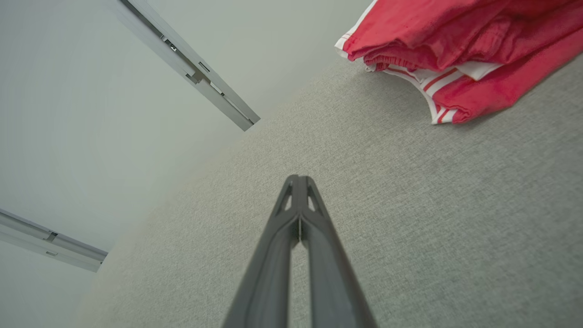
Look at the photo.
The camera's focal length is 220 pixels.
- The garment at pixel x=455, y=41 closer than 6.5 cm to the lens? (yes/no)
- No
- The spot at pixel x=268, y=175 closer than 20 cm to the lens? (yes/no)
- No
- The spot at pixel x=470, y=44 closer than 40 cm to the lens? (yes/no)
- Yes
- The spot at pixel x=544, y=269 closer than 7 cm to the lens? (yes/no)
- No
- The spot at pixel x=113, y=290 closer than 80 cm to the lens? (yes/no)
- Yes
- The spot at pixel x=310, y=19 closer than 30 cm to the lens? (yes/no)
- No
